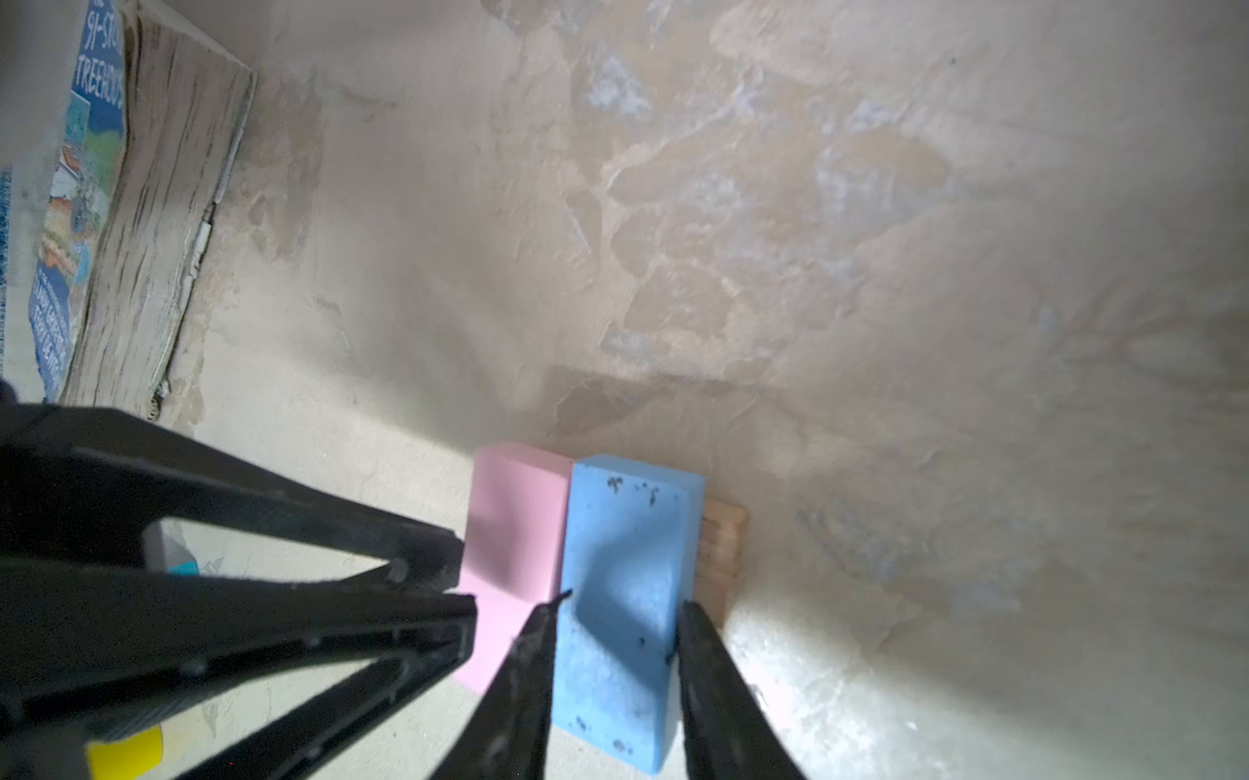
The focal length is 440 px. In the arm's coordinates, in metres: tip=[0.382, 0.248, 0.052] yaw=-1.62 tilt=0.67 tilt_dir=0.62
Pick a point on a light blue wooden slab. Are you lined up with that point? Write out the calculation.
Light blue wooden slab: pixel (628, 527)
Going straight down, the gripper lands at: (621, 627)
Gap right in the image ≈ 0.002 m
Gap up in the image ≈ 0.021 m
Image right, in the arm's axes = (cos(yaw), sin(yaw)) = (cos(-1.62), sin(-1.62)) = (-0.049, -0.999)
Image up, in the arm's axes = (-sin(yaw), cos(yaw)) = (0.999, -0.049)
Move = gap right × image right + gap up × image up = 0.002 × (-0.049, -0.999) + 0.021 × (0.999, -0.049) = (0.021, -0.003) m
Goal = tip + move = (0.382, 0.248) + (0.021, -0.003) = (0.403, 0.245) m
Length of the move = √(0.021² + (-0.003)²) = 0.021 m
Lined up (within 0.02 m)? 0.021 ≥ 0.02, so no
